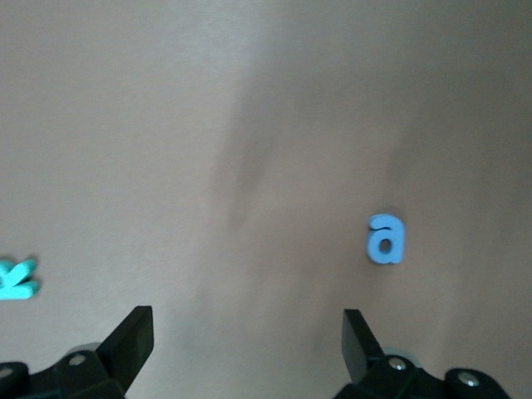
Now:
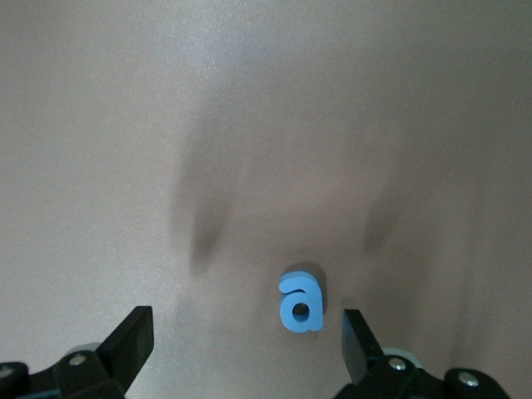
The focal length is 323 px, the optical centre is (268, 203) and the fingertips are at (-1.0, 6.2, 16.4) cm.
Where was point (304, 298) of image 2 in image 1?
[390, 235]
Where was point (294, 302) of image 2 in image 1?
[381, 237]
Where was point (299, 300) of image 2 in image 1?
[385, 236]
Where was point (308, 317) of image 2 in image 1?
[392, 251]
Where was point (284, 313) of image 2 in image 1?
[372, 246]
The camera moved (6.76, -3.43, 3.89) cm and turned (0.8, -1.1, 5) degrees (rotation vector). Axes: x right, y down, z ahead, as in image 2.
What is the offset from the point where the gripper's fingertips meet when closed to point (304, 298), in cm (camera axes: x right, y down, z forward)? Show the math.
Match in image 1: (390, 235)
Lens distortion: small
Corrected for the turn = (390, 235) rotated by (-0.8, 1.1, -5) degrees = (400, 229)
Shift in x = 400 - 304 = 96 px
Pixels from centre = 400 - 268 = 132 px
Depth = (focal length × move right - pixels from centre × move ahead) / shift = (323 × 6.76 - 132 × 3.89) / 96 = (2183.48 - 513.48) / 96 = 1670 / 96 = 17.4 cm
Right of the camera = (x - centre x) × depth / focal length = (304 - 268) × 17.4 / 323 = 1.9 cm
Down from the camera = (y - centre y) × depth / focal length = (298 - 203) × 17.4 / 323 = 5.1 cm
From the fingertips = (right, down, depth) - fingertips = (1.9, 5.1, 17.4) - (-1.0, 6.2, 16.4) = (2.9, -1.1, 1.0) cm
Between the fingers? maybe
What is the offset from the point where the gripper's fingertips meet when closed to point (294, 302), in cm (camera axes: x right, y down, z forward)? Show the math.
Match in image 1: (381, 237)
Lens distortion: small
Corrected for the turn = (381, 237) rotated by (-0.8, 1.1, -5) degrees = (391, 231)
Shift in x = 391 - 294 = 97 px
Pixels from centre = 391 - 268 = 123 px
Depth = (focal length × move right - pixels from centre × move ahead) / shift = (323 × 6.76 - 123 × 3.89) / 97 = (2183.48 - 478.47) / 97 = 1705.01 / 97 = 17.6 cm
Right of the camera = (x - centre x) × depth / focal length = (294 - 268) × 17.6 / 323 = 1.4 cm
Down from the camera = (y - centre y) × depth / focal length = (302 - 203) × 17.6 / 323 = 5.4 cm
From the fingertips = (right, down, depth) - fingertips = (1.4, 5.4, 17.6) - (-1.0, 6.2, 16.4) = (2.4, -0.8, 1.2) cm
Between the fingers? maybe
